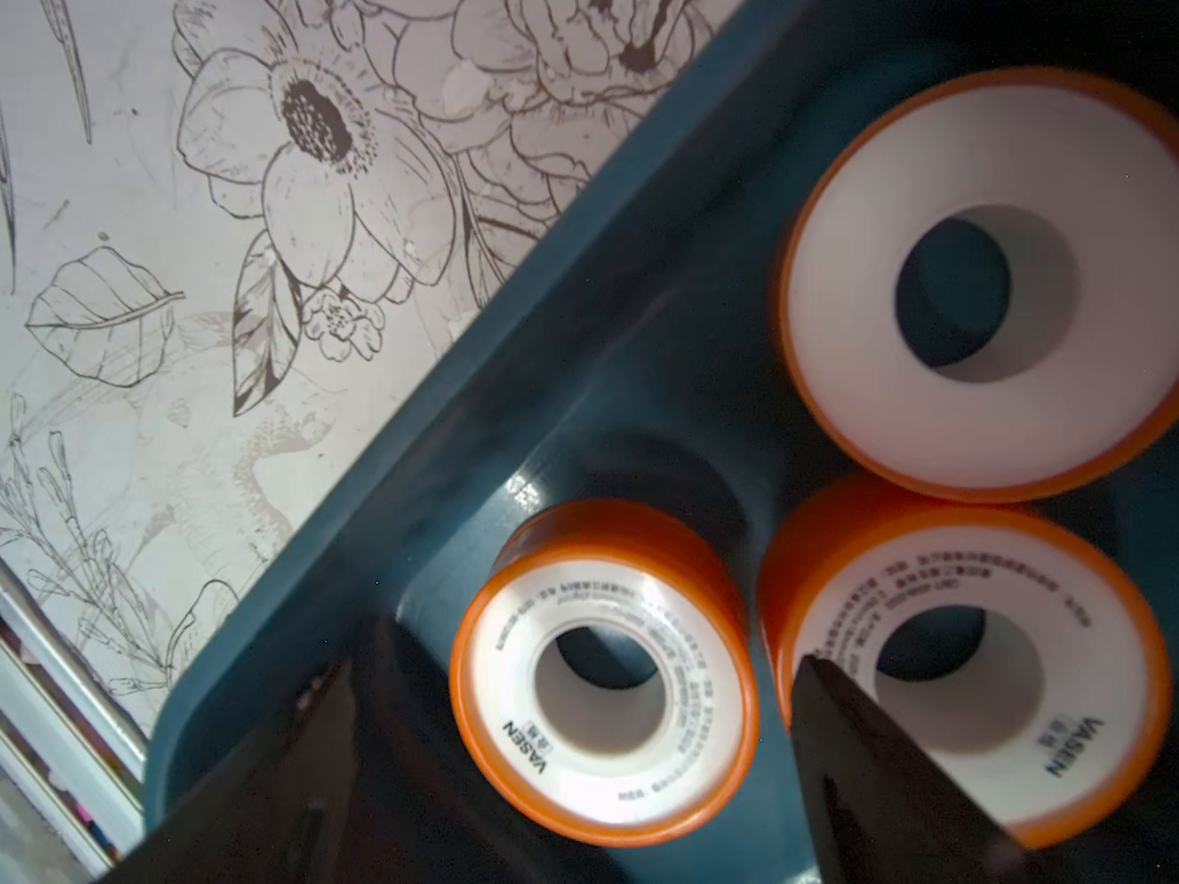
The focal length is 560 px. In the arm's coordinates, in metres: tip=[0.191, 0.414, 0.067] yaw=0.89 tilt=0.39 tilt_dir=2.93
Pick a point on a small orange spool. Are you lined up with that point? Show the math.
Small orange spool: at (605, 716)
Going straight down, the gripper lands at: (596, 624)
Offset right in the image ≈ 0.000 m
Offset up in the image ≈ -0.029 m
Image right, in the arm's axes = (cos(yaw), sin(yaw)) = (cos(0.89), sin(0.89)) = (0.629, 0.777)
Image up, in the arm's axes = (-sin(yaw), cos(yaw)) = (-0.777, 0.629)
Move = offset right * image right + offset up * image up = 0.000 * (0.629, 0.777) + (-0.029) * (-0.777, 0.629) = (0.023, -0.018) m
Goal = tip + move = (0.191, 0.414) + (0.023, -0.018) = (0.214, 0.396) m
Distance to move = sqrt(0.023^2 + (-0.018)^2) = 0.029 m
Lined up (within 0.02 m)? 0.029 >= 0.02, so no
